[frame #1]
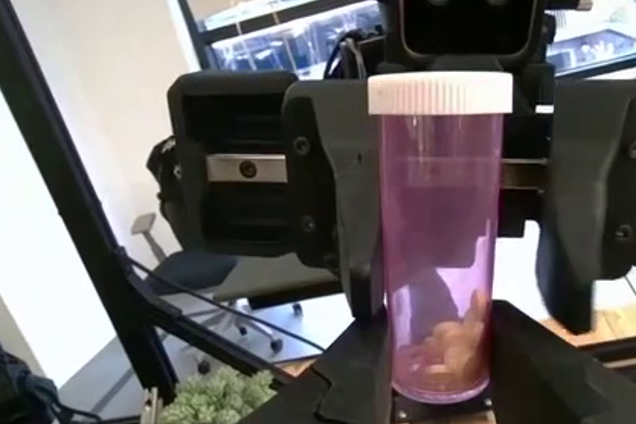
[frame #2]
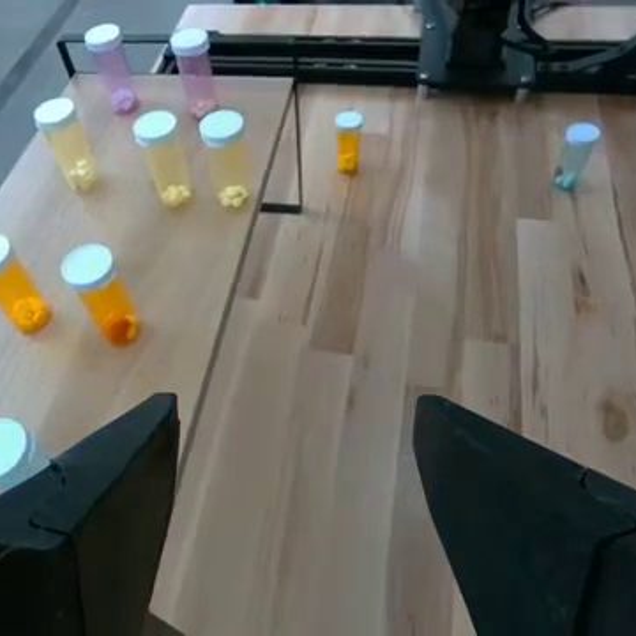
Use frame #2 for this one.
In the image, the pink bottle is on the left.
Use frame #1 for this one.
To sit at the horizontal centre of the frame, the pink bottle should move left.
